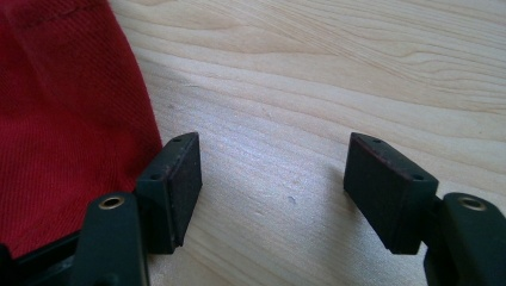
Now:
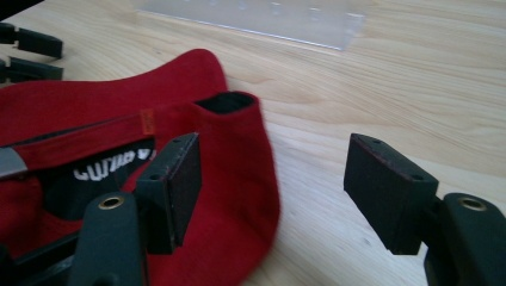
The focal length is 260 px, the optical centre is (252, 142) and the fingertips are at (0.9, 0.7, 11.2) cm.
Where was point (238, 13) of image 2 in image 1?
out of view
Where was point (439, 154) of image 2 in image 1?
[377, 85]
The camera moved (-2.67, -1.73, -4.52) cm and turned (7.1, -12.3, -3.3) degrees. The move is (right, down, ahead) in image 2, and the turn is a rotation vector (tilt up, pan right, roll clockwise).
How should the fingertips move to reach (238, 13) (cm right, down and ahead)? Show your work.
Match in image 1: out of view, so can't triangulate
Estimated depth ≈ 27.9 cm
Right of the camera = (x - centre x) × depth / focal length = (238 - 252) × 27.9 / 260 = -1.5 cm
Down from the camera = (y - centre y) × depth / focal length = (13 - 142) × 27.9 / 260 = -13.8 cm
Offset = (right, down, depth) - fingertips = (-1.5, -13.8, 27.9) - (0.9, 0.7, 11.2) = (-2.4, -14.5, 16.7) cm
Between the fingers? no
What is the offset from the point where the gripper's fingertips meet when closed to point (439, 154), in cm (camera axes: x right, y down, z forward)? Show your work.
Match in image 1: (377, 85)
Lens distortion: small
Corrected for the turn = (377, 85) rotated by (-7.1, 12.3, 3.3) degrees = (454, 122)
Disparity in y = 122 - 154 = -32 px
Pixels from centre = 122 - 142 = -20 px
Depth = (focal length × move down - pixels from centre × move ahead) / disparity = (260 × (-1.73) - (-20) × (-4.52)) / (-32) = (-449.8 - 90.4) / (-32) = -540.2 / (-32) = 16.9 cm
Right of the camera = (x - centre x) × depth / focal length = (439 - 252) × 16.9 / 260 = 12.2 cm
Down from the camera = (y - centre y) × depth / focal length = (154 - 142) × 16.9 / 260 = 0.8 cm
Offset = (right, down, depth) - fingertips = (12.2, 0.8, 16.9) - (0.9, 0.7, 11.2) = (11.3, 0.1, 5.7) cm
Between the fingers? no
